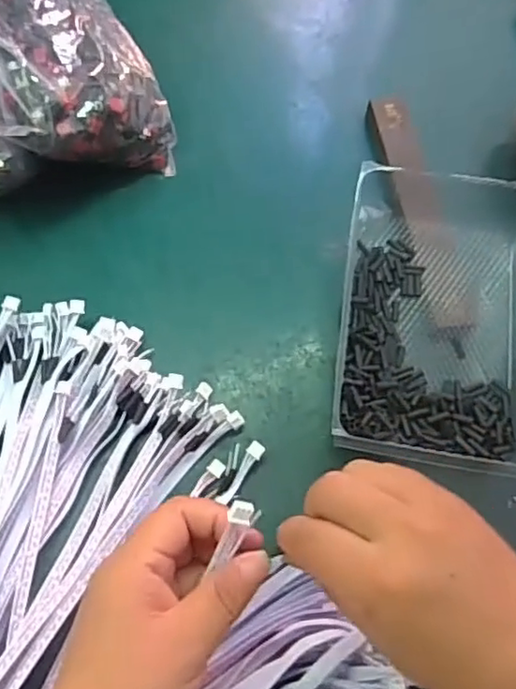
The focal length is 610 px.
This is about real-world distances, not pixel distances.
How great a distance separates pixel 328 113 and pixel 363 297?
0.587 ft

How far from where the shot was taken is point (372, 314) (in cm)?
41.0

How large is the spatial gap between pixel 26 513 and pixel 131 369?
0.101 m

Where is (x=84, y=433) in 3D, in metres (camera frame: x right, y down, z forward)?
(-0.105, 0.052, 0.376)

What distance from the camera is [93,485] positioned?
1.216ft

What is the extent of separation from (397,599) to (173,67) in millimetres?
439

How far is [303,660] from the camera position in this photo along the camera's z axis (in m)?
0.316

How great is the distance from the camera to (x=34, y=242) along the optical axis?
0.445 meters

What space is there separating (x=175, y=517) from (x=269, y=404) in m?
0.131

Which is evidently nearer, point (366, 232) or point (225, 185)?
point (366, 232)

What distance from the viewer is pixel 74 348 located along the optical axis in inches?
15.36

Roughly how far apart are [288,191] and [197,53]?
156 millimetres

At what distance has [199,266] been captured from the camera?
1.471 feet

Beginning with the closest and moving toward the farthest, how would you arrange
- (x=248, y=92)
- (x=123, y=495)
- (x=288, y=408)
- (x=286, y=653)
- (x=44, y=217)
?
1. (x=286, y=653)
2. (x=123, y=495)
3. (x=288, y=408)
4. (x=44, y=217)
5. (x=248, y=92)

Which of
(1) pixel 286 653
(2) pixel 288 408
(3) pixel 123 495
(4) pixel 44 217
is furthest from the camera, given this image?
(4) pixel 44 217

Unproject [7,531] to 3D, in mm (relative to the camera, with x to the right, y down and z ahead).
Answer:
(-139, 101, 349)

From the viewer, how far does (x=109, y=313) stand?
0.412 m

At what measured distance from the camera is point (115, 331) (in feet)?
1.319

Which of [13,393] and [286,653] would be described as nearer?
[286,653]

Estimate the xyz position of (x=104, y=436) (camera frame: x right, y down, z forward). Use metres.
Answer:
(-0.094, 0.054, 0.380)

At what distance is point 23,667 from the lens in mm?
317

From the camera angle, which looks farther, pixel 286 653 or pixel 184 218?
pixel 184 218

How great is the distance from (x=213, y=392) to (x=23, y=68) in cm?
23.6
